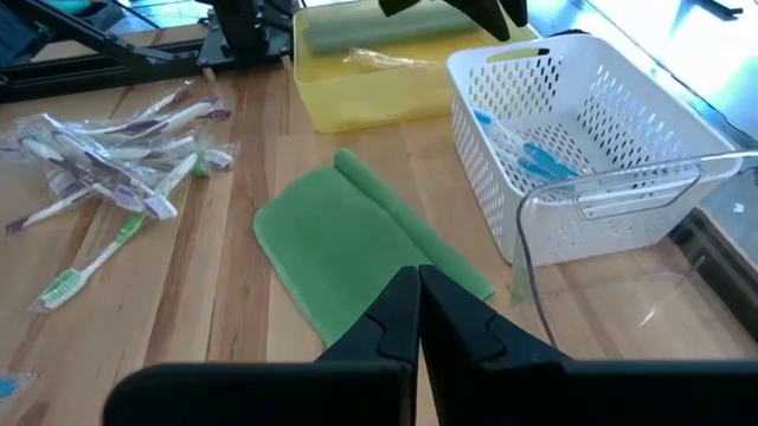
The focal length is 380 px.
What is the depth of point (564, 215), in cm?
22.6
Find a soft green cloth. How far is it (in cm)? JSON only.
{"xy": [340, 232], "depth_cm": 31.7}
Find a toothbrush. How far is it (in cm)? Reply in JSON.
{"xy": [69, 282], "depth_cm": 29.9}
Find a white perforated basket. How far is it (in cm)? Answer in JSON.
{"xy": [570, 96], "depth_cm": 38.3}
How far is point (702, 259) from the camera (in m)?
0.271
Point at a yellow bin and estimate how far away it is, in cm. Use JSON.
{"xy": [353, 98], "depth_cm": 38.7}
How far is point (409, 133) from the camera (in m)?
0.409
